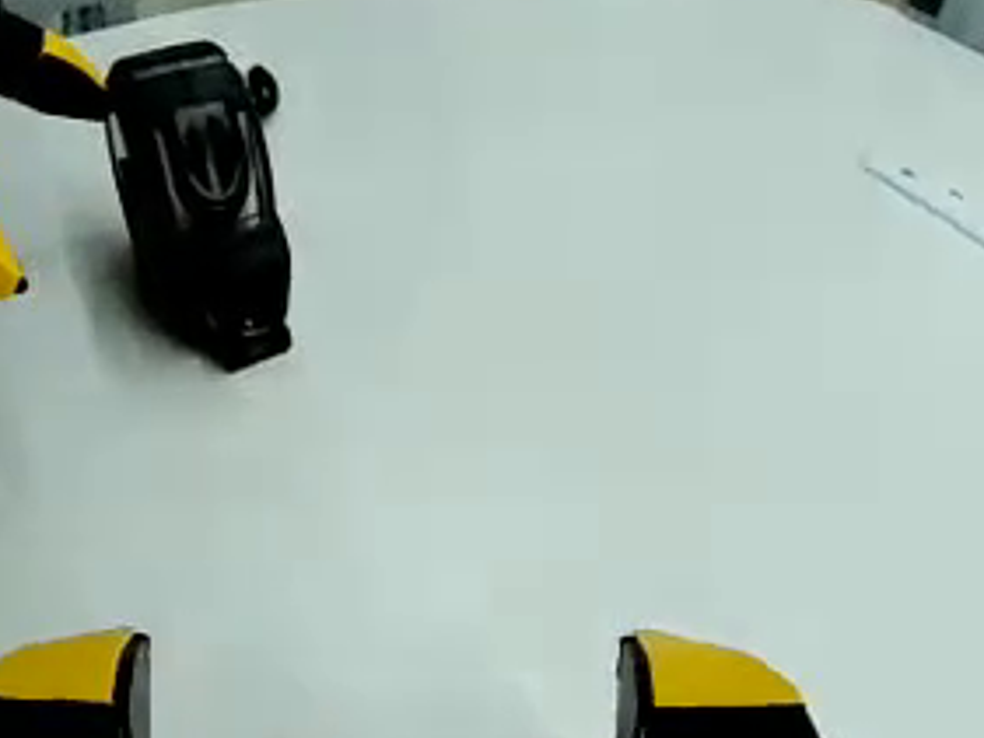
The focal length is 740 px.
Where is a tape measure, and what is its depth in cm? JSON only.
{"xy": [204, 201], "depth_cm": 21.4}
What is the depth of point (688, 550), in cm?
17.4
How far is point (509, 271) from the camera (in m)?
0.27
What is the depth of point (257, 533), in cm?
17.9
